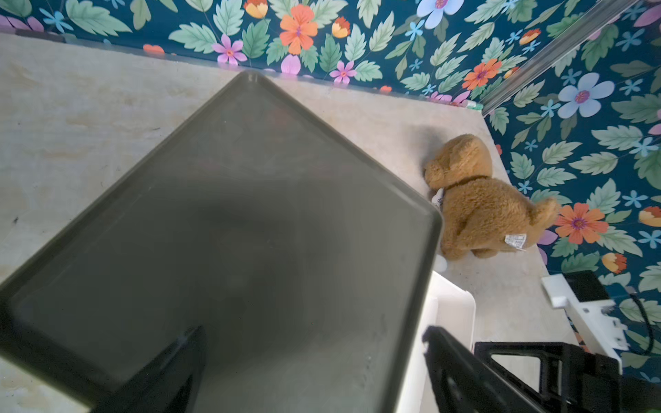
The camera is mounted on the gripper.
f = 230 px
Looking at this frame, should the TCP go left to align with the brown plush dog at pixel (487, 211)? No.
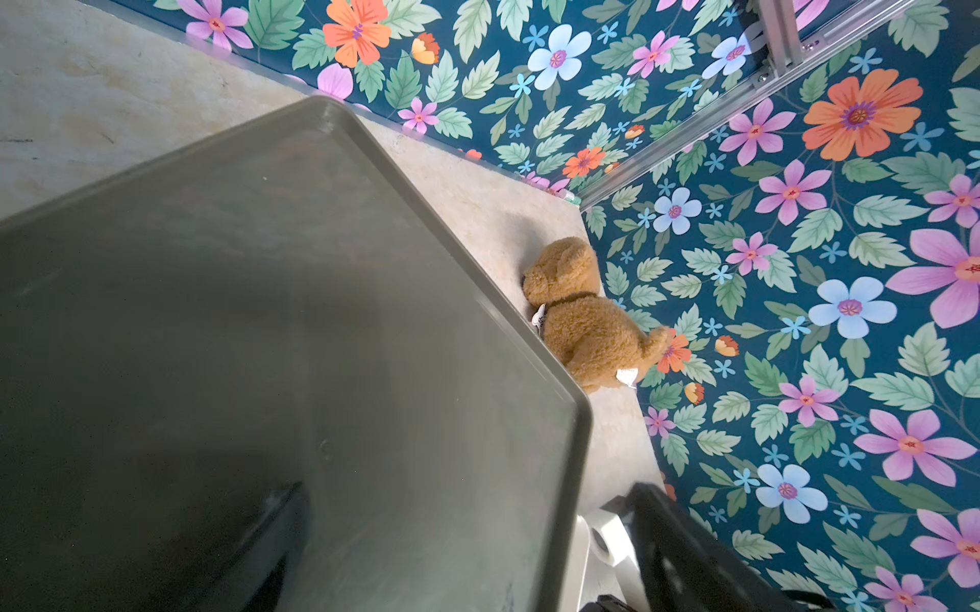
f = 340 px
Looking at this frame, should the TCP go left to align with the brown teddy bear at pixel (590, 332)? No.
